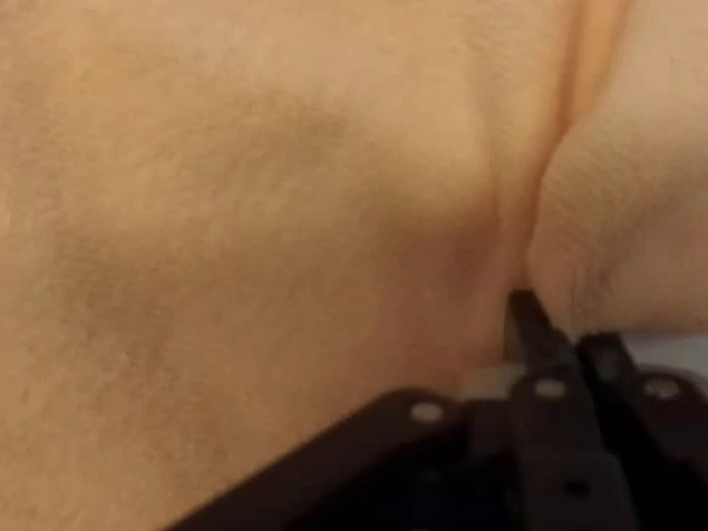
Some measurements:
What distance separates point <86, 355> from the camera in millimetres?
161 millimetres.
distance from camera to point <314, 149> in millimetres?
161 millimetres.
Range to point <49, 318> in millimetres?
158 millimetres.
Less than 200 millimetres between the lens and point <407, 374>? Return a boolean.
True
need distance point <407, 374> to point <16, 500>
(in millimetres)
74 millimetres.
Based on this photo, what's the distance between point <86, 355> and point <49, 318> in millimetres?
9 millimetres.
